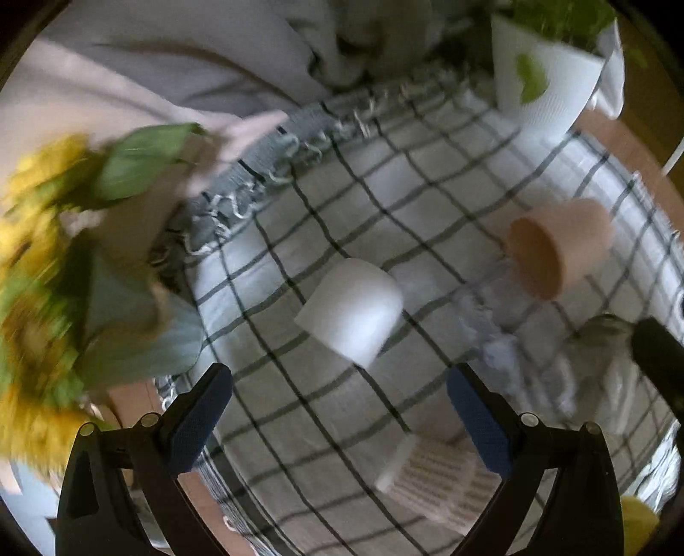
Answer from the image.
Checking: how far is the spot at (x=447, y=359) from my camera right now (cm)?
Depth: 20.1 centimeters.
Checking: how far is the spot at (x=396, y=118) from my camera right now (cm)?
Depth: 27.8 centimeters.
Checking: how far is the spot at (x=483, y=343) from my camera right now (cm)?
Depth: 19.5 centimeters.
Checking: how far is the spot at (x=298, y=478) from my camera right now (cm)?
Depth: 20.3 centimeters.
Checking: how far is the spot at (x=243, y=354) from my camera right now (cm)?
Depth: 25.3 centimeters.
Checking: how far is the spot at (x=129, y=217) from my camera right now (cm)?
Depth: 21.7 centimeters.
Give an estimate of the distance between the spot at (x=129, y=217) and the spot at (x=483, y=343). [cm]
Just about 37.9 centimeters.
